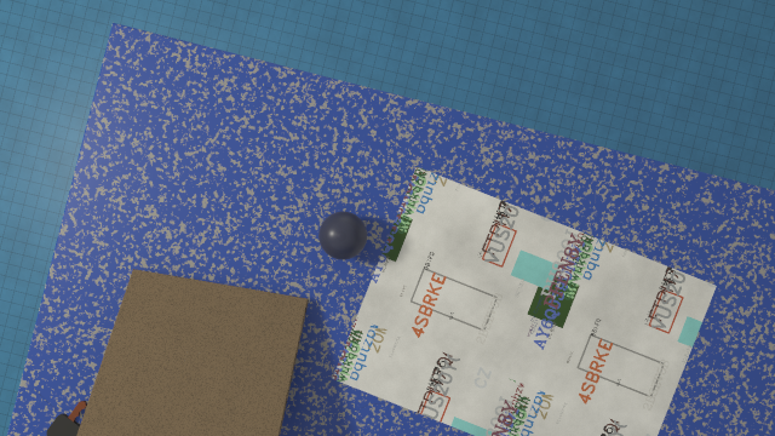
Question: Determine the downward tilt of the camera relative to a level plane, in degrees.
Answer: Approx. 90°.

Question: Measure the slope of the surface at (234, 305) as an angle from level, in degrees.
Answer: Approx. 22°.

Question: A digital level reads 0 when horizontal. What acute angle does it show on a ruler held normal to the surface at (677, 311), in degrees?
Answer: Approx. 90°.

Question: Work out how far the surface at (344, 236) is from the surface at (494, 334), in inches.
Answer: Approx. 6.6 inches.

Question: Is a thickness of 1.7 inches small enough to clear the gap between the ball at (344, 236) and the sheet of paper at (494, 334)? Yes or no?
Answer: No.

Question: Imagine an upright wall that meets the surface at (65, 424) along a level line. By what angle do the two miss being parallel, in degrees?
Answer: Approx. 89°.

